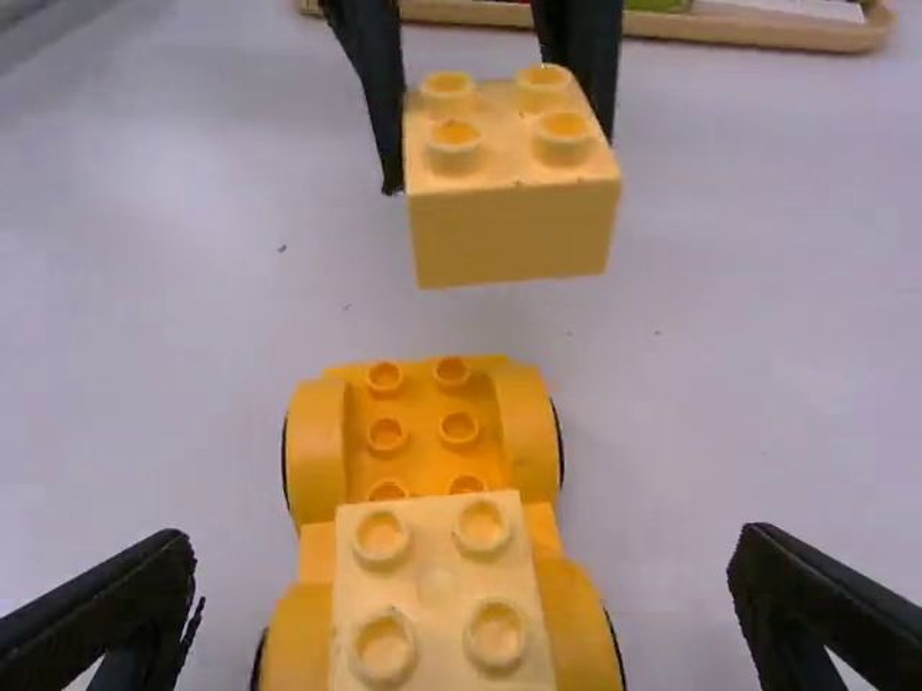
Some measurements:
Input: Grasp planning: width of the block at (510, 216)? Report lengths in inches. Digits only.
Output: 1.2
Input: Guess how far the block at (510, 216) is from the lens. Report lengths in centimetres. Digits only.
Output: 8.5
